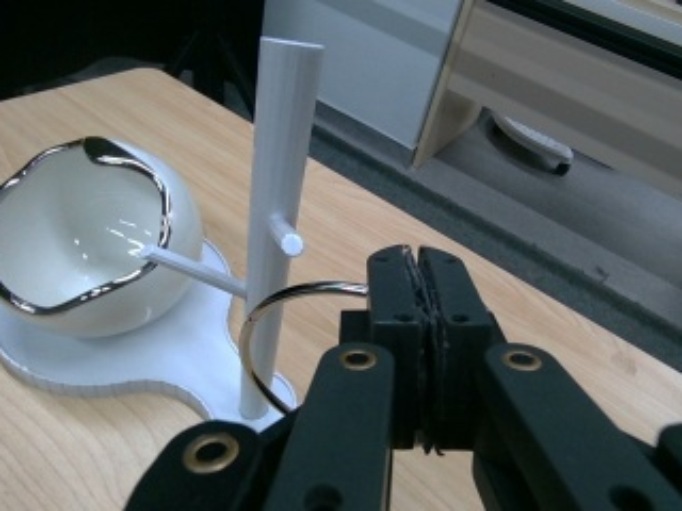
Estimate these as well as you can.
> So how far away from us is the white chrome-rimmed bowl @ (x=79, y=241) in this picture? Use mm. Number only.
357
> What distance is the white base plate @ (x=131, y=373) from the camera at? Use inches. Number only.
12.6
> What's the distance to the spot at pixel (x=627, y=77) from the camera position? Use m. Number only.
1.167
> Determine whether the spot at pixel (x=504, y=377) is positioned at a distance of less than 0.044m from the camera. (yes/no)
no
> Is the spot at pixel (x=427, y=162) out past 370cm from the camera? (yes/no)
no
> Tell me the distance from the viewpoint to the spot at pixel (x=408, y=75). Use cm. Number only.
151.5
